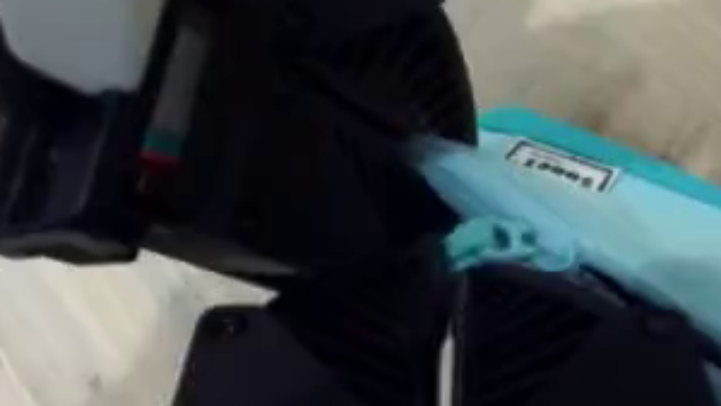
**please estimate depth for the surface at x=681, y=118**
11.4 in

**Could you work out the distance between the surface at x=97, y=248 and the surface at x=152, y=121?**
1.0 in

**I want to know how far the surface at x=97, y=227 is from the camera.**
5.7 in

**I'm wondering how far the surface at x=68, y=159 is from the surface at x=224, y=181.**
1.0 in

**Give me the direct distance from the surface at x=681, y=118 to the surface at x=18, y=356.**
11.8 in

**which of the surface at x=18, y=356 and the surface at x=224, y=181 does the camera see from farther away**
the surface at x=18, y=356

**Find the distance between the surface at x=68, y=159 and the camera.**
6.0 in

